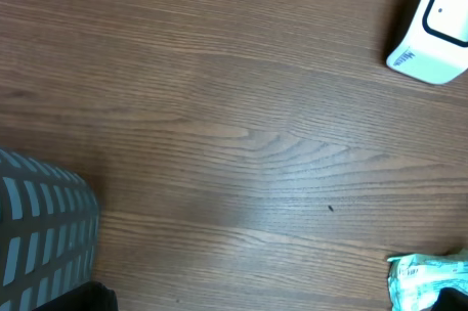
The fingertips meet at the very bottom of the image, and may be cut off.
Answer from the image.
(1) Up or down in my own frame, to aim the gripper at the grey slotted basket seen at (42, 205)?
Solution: down
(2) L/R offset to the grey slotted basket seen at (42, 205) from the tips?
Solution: 15.3 cm to the left
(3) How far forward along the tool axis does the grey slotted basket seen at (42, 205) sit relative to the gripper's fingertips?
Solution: 12.1 cm
